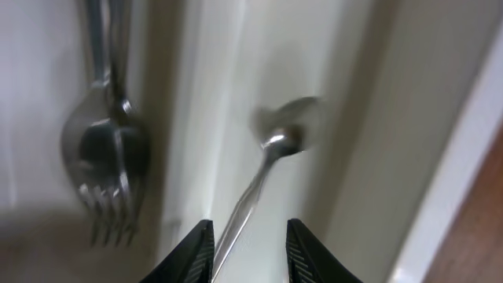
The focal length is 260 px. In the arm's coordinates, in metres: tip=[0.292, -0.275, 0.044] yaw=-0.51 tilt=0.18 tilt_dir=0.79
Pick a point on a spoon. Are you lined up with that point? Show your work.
Spoon: pixel (271, 145)
Where the gripper would land: (246, 177)
Offset right in the image ≈ 0.013 m
Offset up in the image ≈ 0.019 m
Image right, in the arm's axes = (cos(yaw), sin(yaw)) = (cos(-0.51), sin(-0.51)) = (0.873, -0.488)
Image up, in the arm's axes = (-sin(yaw), cos(yaw)) = (0.488, 0.873)
Move = offset right · image right + offset up · image up = 0.013 · (0.873, -0.488) + 0.019 · (0.488, 0.873) = (0.021, 0.010) m
Goal = tip + move = (0.292, -0.275) + (0.021, 0.010) = (0.313, -0.265) m
Distance to move = √(0.021² + 0.010²) = 0.023 m
Lined up (within 0.02 m)? 0.023 ≥ 0.02, so no
